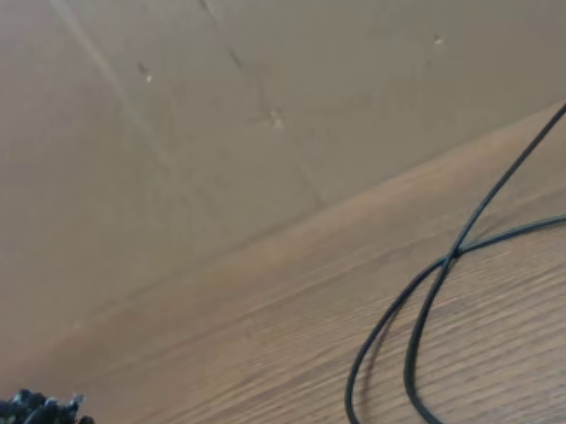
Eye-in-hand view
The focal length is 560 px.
depth excess of point (28, 30) over point (551, 63): 9 cm
depth reading for the brown cardboard wall at (231, 49): 61 cm
range to point (113, 329): 72 cm
point (270, 90) depth value: 62 cm
point (499, 71) depth value: 56 cm
point (485, 186) distance to camera: 50 cm
measured depth of point (445, 256): 44 cm
